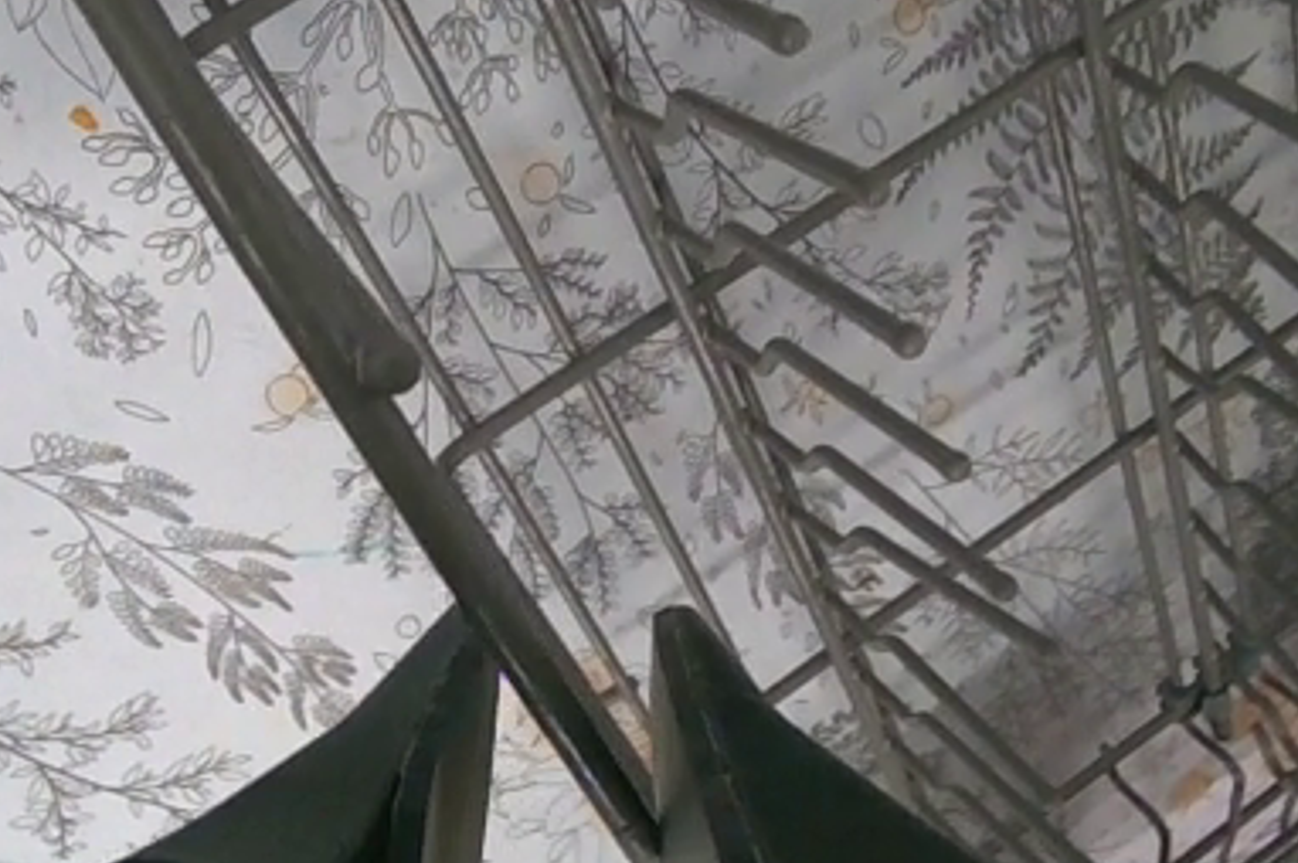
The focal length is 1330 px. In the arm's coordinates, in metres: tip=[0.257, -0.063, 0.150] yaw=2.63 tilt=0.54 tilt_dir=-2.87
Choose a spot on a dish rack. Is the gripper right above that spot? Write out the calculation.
Dish rack: at (1190, 372)
Where the gripper would land: (291, 224)
Gap right in the picture ≈ 0.247 m
Gap up in the picture ≈ -0.071 m
Picture right, in the arm's axes = (cos(yaw), sin(yaw)) = (cos(2.63), sin(2.63)) = (-0.872, 0.490)
Picture up, in the arm's axes = (-sin(yaw), cos(yaw)) = (-0.490, -0.872)
Move = gap right × picture right + gap up × picture up = 0.247 × (-0.872, 0.490) + (-0.071) × (-0.490, -0.872) = (-0.181, 0.183) m
New position = tip + move = (0.257, -0.063) + (-0.181, 0.183) = (0.076, 0.120) m
Distance to move = √((-0.181)² + 0.183²) = 0.257 m
Lined up (within 0.02 m)? 0.257 ≥ 0.02, so no
